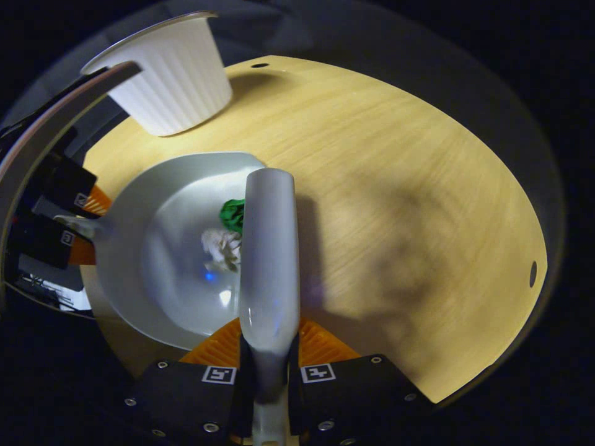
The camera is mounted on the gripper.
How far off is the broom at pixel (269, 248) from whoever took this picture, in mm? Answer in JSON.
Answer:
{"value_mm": 110}
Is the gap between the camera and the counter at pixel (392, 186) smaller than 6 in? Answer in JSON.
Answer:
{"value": false}
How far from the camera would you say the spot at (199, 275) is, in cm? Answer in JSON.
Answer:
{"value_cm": 17.0}
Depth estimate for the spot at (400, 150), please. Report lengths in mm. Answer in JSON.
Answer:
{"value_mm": 210}
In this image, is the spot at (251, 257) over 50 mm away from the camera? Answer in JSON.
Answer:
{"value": true}
